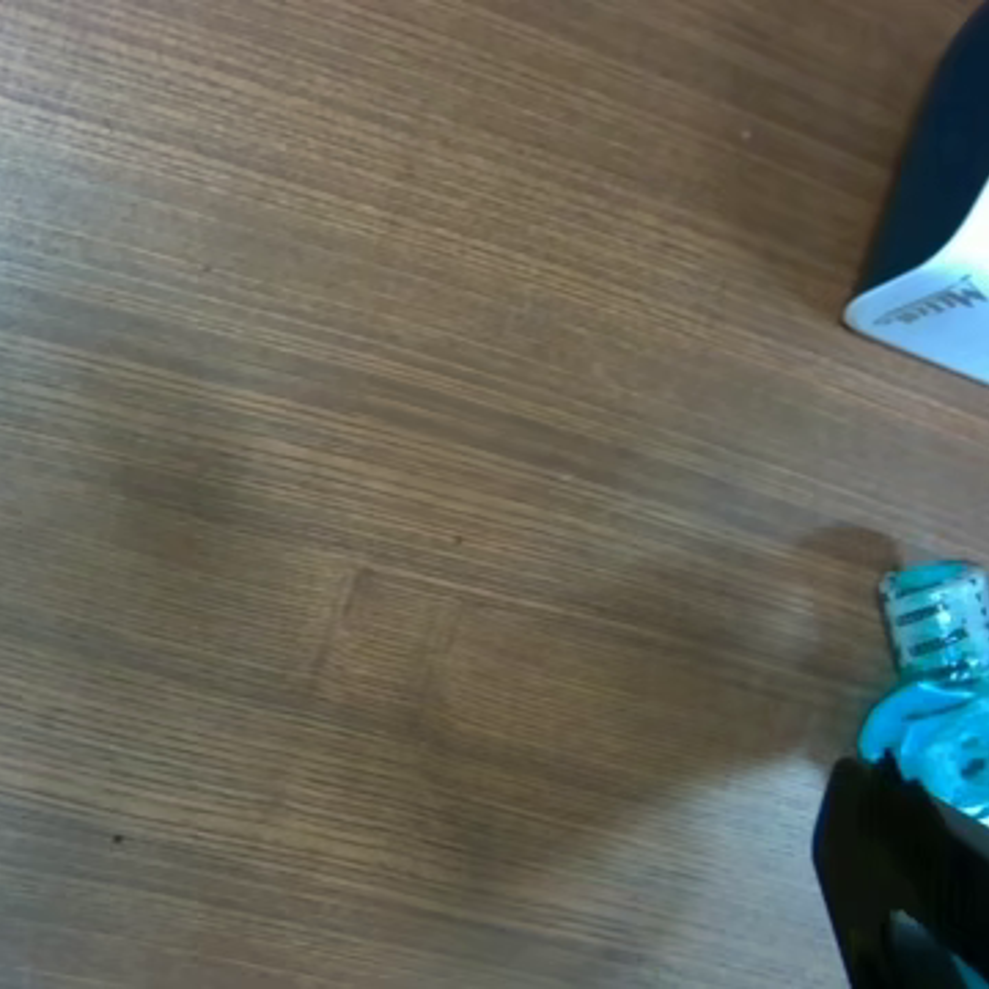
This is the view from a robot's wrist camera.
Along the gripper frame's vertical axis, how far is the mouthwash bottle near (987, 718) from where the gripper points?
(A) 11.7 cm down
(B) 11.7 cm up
A
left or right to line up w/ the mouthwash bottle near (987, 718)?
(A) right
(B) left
A
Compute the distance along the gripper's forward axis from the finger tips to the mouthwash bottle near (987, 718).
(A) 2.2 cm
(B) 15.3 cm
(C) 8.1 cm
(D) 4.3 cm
B
